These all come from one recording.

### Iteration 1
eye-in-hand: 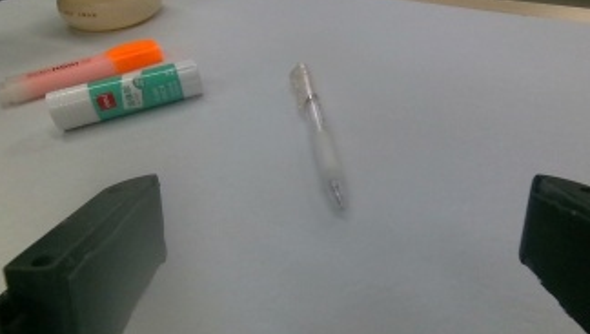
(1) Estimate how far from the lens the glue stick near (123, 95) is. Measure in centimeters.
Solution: Looking through the camera, the glue stick near (123, 95) is about 25.9 centimeters away.
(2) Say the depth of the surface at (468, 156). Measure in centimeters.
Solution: The depth of the surface at (468, 156) is 21.2 centimeters.
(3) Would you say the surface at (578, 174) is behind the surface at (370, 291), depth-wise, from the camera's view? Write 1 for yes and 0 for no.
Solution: 1

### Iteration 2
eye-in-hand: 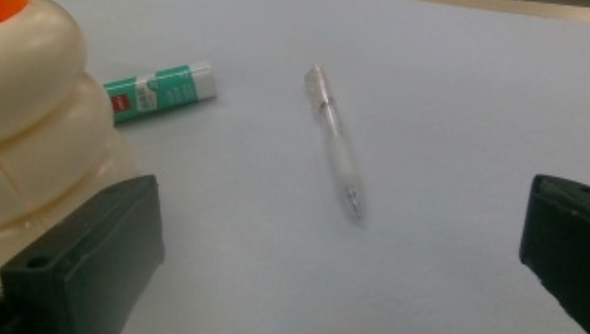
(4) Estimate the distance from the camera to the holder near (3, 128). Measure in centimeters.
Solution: The estimated depth of the holder near (3, 128) from the camera is 13.5 centimeters.
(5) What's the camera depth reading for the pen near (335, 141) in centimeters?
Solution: In this image, the depth of the pen near (335, 141) is roughly 21.8 centimeters.
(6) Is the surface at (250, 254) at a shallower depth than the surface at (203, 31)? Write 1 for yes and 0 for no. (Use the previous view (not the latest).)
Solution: 1
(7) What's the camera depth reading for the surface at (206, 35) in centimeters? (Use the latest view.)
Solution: The camera is separated from the surface at (206, 35) by 36.9 centimeters.
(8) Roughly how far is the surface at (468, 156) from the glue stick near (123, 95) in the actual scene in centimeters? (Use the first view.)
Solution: distance from the surface at (468, 156) to the glue stick near (123, 95) is roughly 21.5 centimeters
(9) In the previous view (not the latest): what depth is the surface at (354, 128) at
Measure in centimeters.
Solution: The surface at (354, 128) lies at roughly 23.9 centimeters from the camera.
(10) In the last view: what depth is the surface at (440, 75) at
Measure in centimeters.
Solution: The estimated depth of the surface at (440, 75) from the camera is 27.8 centimeters.
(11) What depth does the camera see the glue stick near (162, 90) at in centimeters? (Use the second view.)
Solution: The estimated depth of the glue stick near (162, 90) from the camera is 26.1 centimeters.
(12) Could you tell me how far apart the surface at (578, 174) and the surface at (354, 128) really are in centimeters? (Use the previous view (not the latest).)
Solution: Taking depth into account, the surface at (578, 174) and the surface at (354, 128) are 11.9 centimeters apart.
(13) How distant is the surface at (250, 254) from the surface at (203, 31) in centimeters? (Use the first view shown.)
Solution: A string stretched from the surface at (203, 31) to the surface at (250, 254) would measure 26.8 centimeters.
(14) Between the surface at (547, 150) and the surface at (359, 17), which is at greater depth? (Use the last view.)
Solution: Of the surface at (547, 150) and the surface at (359, 17), the one farther from the camera is the surface at (359, 17).
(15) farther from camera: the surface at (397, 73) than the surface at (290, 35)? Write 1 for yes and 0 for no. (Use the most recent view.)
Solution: 0
